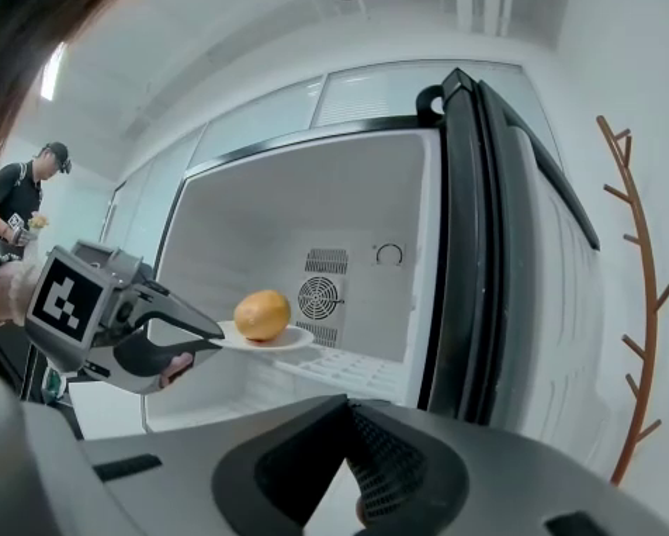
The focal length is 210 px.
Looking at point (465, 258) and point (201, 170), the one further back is point (201, 170).
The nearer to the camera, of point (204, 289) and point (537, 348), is point (537, 348).
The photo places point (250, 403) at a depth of 36.5 cm.
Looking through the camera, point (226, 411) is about 32.4 cm away.
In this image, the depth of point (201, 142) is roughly 142.9 cm.
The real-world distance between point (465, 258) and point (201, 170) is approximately 36.5 cm.
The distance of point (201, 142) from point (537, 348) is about 205.2 cm.
